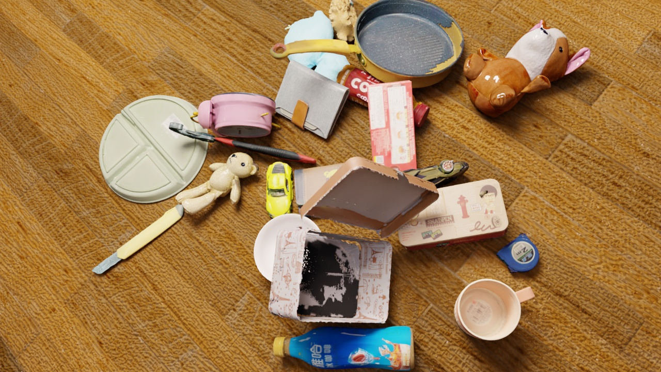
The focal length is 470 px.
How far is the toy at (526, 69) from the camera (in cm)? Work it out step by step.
Opposite edges: (476, 108), (586, 47)
Real size across the view ≈ 21.3 cm
Size in pixels = sqrt((586 - 476)^2 + (108 - 47)^2) = 126 px
Depth = focal length * real size / size in pixels = 470 * 21.3 / 126 = 79.5 cm
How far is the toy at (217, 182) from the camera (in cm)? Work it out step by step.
Opposite edges: (187, 213), (250, 156)
Real size across the view ≈ 15.4 cm
Size in pixels = sqrt((250 - 187)^2 + (213 - 156)^2) = 85 px
Depth = focal length * real size / size in pixels = 470 * 15.4 / 85 = 85.2 cm
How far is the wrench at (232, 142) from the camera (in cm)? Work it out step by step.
Opposite edges: (169, 126), (315, 162)
Real size across the view ≈ 27.6 cm
Size in pixels = sqrt((315 - 169)^2 + (162 - 126)^2) = 150 px
Depth = focal length * real size / size in pixels = 470 * 27.6 / 150 = 86.5 cm
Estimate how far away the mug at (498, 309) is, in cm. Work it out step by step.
Opposite edges: (457, 297), (533, 297)
Real size across the view ≈ 11.2 cm
Size in pixels = 533 - 457 = 76 px
Depth = focal length * real size / size in pixels = 470 * 11.2 / 76 = 69.3 cm
